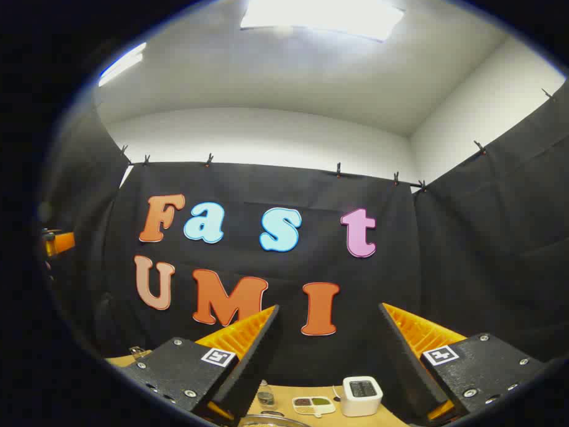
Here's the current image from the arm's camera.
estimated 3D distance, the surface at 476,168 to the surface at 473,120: 115 cm
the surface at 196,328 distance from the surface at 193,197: 75 cm
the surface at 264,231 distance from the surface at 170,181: 67 cm
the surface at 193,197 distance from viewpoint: 98 cm
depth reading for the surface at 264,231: 92 cm
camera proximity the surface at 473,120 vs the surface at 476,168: The surface at 476,168
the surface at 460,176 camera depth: 84 cm
